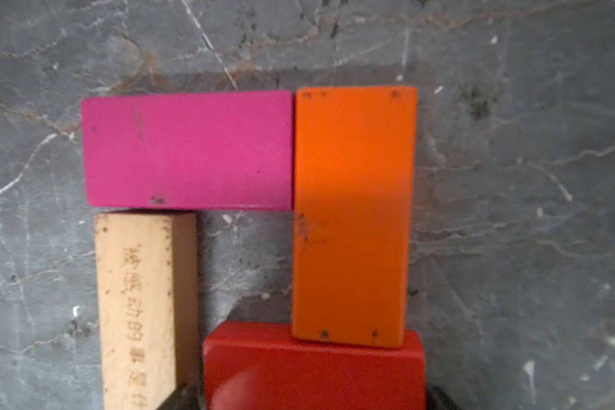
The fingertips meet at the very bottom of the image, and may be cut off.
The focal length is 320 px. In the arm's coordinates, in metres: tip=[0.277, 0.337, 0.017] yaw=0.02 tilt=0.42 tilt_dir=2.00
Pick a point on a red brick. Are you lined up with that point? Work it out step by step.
Red brick: pixel (314, 392)
Spot straight below the gripper: (315, 401)
Offset right in the image ≈ 0.001 m
Offset up in the image ≈ 0.007 m
Image right, in the arm's axes = (cos(yaw), sin(yaw)) = (cos(0.02), sin(0.02)) = (1.000, 0.020)
Image up, in the arm's axes = (-sin(yaw), cos(yaw)) = (-0.020, 1.000)
Move = offset right × image right + offset up × image up = 0.001 × (1.000, 0.020) + 0.007 × (-0.020, 1.000) = (0.001, 0.007) m
Target = tip + move = (0.277, 0.337) + (0.001, 0.007) = (0.278, 0.344) m
Distance to move = √(0.001² + 0.007²) = 0.007 m
Lined up (within 0.02 m)? 0.007 < 0.02, so yes
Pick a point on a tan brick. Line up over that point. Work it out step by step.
Tan brick: pixel (141, 318)
Spot straight below the gripper: (315, 401)
Offset right in the image ≈ -0.050 m
Offset up in the image ≈ 0.023 m
Image right, in the arm's axes = (cos(yaw), sin(yaw)) = (cos(0.02), sin(0.02)) = (1.000, 0.020)
Image up, in the arm's axes = (-sin(yaw), cos(yaw)) = (-0.020, 1.000)
Move = offset right × image right + offset up × image up = -0.050 × (1.000, 0.020) + 0.023 × (-0.020, 1.000) = (-0.050, 0.022) m
Target = tip + move = (0.277, 0.337) + (-0.050, 0.022) = (0.227, 0.359) m
Distance to move = √((-0.050)² + 0.022²) = 0.055 m
Already lined up (within 0.02 m)? 0.055 ≥ 0.02, so no
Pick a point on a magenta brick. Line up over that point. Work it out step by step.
Magenta brick: pixel (189, 151)
Spot straight below the gripper: (315, 401)
Offset right in the image ≈ -0.033 m
Offset up in the image ≈ 0.067 m
Image right, in the arm's axes = (cos(yaw), sin(yaw)) = (cos(0.02), sin(0.02)) = (1.000, 0.020)
Image up, in the arm's axes = (-sin(yaw), cos(yaw)) = (-0.020, 1.000)
Move = offset right × image right + offset up × image up = -0.033 × (1.000, 0.020) + 0.067 × (-0.020, 1.000) = (-0.034, 0.066) m
Target = tip + move = (0.277, 0.337) + (-0.034, 0.066) = (0.243, 0.403) m
Distance to move = √((-0.034)² + 0.066²) = 0.074 m
Already lined up (within 0.02 m)? 0.074 ≥ 0.02, so no
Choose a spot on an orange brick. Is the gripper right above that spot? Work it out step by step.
Orange brick: pixel (353, 213)
Spot straight below the gripper: (315, 401)
Offset right in the image ≈ 0.011 m
Offset up in the image ≈ 0.053 m
Image right, in the arm's axes = (cos(yaw), sin(yaw)) = (cos(0.02), sin(0.02)) = (1.000, 0.020)
Image up, in the arm's axes = (-sin(yaw), cos(yaw)) = (-0.020, 1.000)
Move = offset right × image right + offset up × image up = 0.011 × (1.000, 0.020) + 0.053 × (-0.020, 1.000) = (0.010, 0.053) m
Target = tip + move = (0.277, 0.337) + (0.010, 0.053) = (0.287, 0.390) m
Distance to move = √(0.010² + 0.053²) = 0.054 m
Lined up (within 0.02 m)? 0.054 ≥ 0.02, so no
